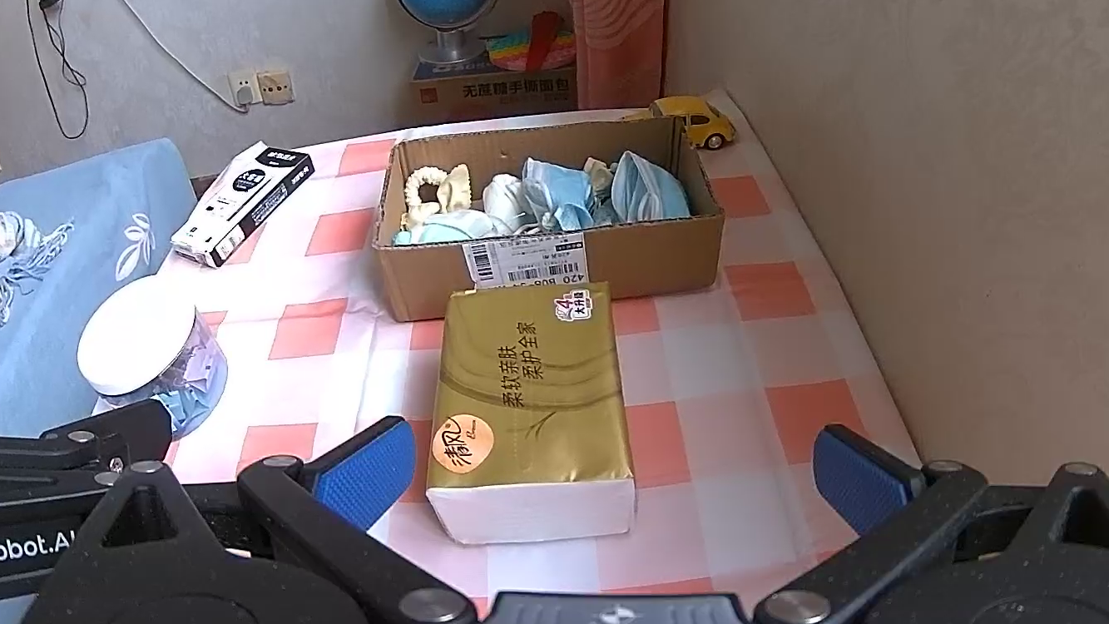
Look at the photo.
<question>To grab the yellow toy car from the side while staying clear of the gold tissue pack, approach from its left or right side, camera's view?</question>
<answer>right</answer>
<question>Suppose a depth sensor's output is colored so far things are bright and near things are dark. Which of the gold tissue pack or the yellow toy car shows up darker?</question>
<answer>the gold tissue pack</answer>
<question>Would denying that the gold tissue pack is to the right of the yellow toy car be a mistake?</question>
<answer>no</answer>
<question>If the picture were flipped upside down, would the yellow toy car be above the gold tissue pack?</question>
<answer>no</answer>
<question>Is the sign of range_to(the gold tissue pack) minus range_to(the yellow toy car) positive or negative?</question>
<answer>negative</answer>
